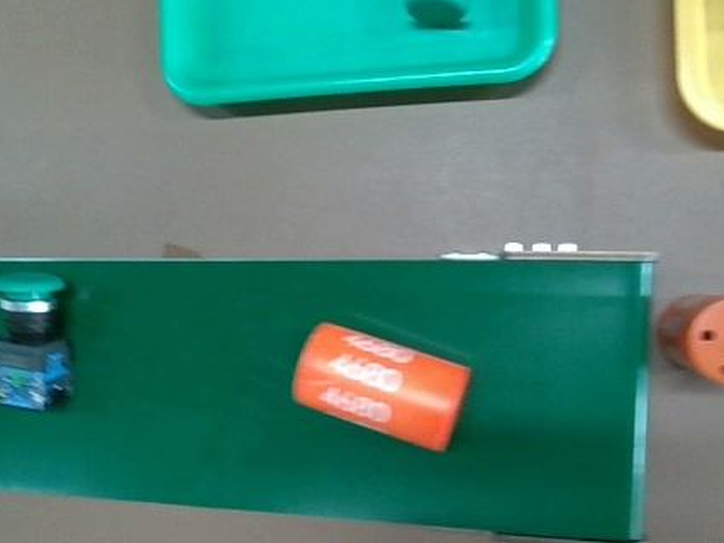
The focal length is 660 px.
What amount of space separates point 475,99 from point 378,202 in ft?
0.29

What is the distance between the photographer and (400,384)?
1.083ft

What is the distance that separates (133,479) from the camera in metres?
0.39

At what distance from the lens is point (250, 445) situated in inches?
14.93

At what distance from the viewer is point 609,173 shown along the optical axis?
407mm

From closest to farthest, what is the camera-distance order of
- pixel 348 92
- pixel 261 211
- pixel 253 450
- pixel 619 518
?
pixel 619 518 < pixel 253 450 < pixel 348 92 < pixel 261 211

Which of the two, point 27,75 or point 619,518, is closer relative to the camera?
point 619,518

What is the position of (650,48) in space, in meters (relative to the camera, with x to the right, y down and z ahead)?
(0.176, -0.135, 0.404)

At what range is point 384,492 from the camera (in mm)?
361

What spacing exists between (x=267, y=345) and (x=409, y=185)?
5.58 inches

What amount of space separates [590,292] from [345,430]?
6.08 inches

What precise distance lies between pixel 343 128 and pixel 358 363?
180mm

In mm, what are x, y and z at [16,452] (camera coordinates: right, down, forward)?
(-220, 115, 414)

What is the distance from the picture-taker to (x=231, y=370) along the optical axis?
0.38 meters

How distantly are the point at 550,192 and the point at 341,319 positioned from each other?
15.7cm

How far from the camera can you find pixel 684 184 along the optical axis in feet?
1.30

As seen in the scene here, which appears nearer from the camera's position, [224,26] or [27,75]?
[224,26]

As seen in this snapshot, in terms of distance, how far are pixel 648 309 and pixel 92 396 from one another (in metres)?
0.33

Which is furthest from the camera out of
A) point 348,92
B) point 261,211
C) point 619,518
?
point 261,211

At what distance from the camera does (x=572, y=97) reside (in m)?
0.41

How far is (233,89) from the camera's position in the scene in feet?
1.44

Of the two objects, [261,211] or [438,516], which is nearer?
[438,516]

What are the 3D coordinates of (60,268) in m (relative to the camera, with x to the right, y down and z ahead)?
(-0.186, -0.001, 0.411)
